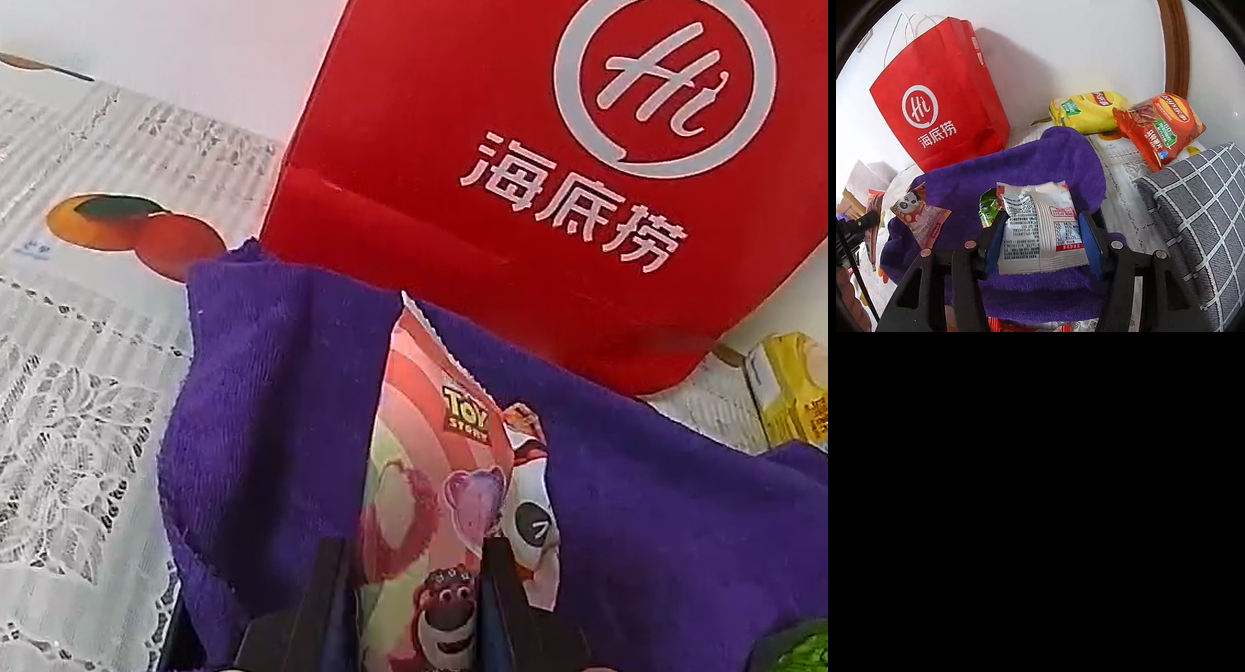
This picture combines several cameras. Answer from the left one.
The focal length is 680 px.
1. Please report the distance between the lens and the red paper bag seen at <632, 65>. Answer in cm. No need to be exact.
Approx. 21 centimetres
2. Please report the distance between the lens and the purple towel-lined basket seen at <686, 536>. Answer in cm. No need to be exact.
Approx. 28 centimetres
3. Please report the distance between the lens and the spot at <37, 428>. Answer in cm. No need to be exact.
Approx. 19 centimetres
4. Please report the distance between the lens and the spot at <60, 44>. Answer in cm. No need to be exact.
Approx. 33 centimetres
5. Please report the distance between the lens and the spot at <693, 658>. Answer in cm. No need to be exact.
Approx. 23 centimetres
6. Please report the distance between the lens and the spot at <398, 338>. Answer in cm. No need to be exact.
Approx. 12 centimetres
